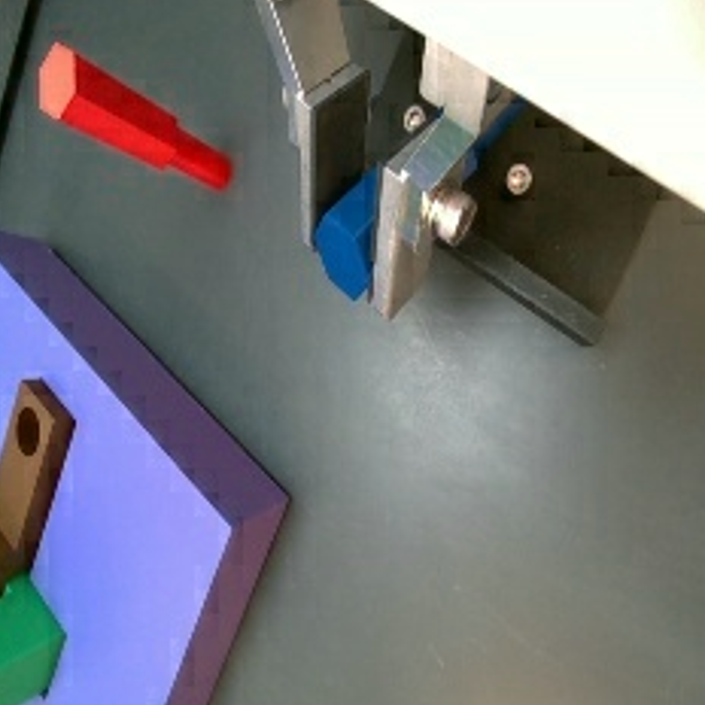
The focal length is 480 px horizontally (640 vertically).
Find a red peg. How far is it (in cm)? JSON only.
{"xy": [74, 92], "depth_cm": 17.6}
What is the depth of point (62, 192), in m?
0.327
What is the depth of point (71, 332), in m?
0.253
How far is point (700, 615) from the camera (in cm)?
17.7
